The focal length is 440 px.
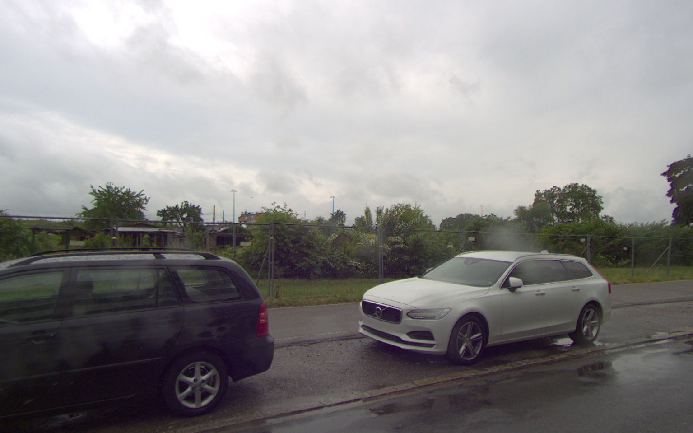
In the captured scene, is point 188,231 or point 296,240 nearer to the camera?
point 296,240

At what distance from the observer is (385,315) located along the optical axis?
6.12 metres

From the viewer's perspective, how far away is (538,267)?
702 cm

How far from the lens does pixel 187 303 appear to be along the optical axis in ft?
13.7

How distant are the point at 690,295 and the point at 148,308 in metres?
15.6

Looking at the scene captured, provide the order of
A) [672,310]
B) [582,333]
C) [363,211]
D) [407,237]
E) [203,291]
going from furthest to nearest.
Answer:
[363,211] > [407,237] > [672,310] > [582,333] > [203,291]

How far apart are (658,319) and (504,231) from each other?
63.2ft

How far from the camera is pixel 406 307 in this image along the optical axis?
5.98 metres

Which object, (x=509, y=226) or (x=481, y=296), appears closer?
(x=481, y=296)

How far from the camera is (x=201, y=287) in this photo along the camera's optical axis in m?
5.44

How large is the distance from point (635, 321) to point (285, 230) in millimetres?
12948

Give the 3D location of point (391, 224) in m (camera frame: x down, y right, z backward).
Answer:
(0.39, 2.23, -22.61)

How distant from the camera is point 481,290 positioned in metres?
6.43

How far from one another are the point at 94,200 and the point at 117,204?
345 cm

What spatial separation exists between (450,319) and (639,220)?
41.2 metres

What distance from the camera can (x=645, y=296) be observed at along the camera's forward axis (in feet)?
43.0

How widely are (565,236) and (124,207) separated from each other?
5836 cm

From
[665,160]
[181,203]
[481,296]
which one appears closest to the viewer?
[481,296]

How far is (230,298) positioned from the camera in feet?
14.1

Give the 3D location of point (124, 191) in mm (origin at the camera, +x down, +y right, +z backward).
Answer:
(-3627, -32827, -64206)

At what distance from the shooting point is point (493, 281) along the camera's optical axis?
663 centimetres

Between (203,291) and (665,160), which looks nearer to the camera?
(203,291)

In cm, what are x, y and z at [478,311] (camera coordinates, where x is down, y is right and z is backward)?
(126, 180, -617)
